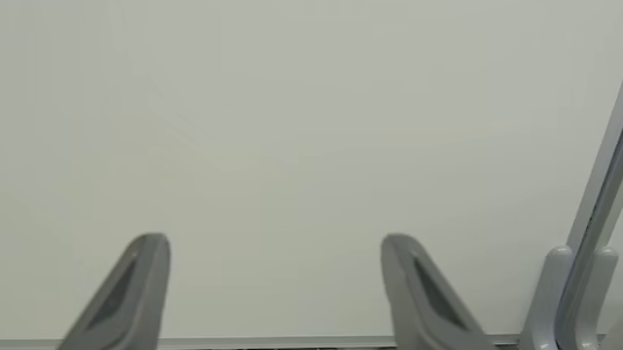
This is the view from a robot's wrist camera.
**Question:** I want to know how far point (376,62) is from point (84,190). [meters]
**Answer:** ~0.388 metres

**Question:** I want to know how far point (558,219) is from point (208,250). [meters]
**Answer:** ~0.507 metres

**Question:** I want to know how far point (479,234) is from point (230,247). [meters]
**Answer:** ~0.356 metres

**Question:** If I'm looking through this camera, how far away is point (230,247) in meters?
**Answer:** ~0.752 metres

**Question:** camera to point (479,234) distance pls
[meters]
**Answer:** ~0.818 metres

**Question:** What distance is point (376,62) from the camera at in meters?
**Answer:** ~0.695 metres

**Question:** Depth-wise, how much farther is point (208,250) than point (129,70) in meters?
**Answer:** ~0.103 metres

